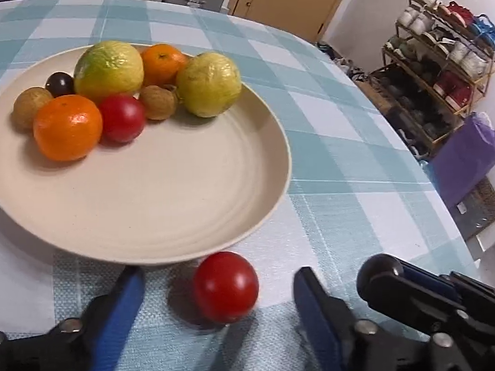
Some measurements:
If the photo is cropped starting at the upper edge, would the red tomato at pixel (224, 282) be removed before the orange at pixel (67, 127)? No.
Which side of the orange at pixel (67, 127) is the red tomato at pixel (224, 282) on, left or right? Right.
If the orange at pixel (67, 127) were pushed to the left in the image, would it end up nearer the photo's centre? No.
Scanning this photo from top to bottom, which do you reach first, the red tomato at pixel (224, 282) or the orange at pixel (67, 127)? The orange.
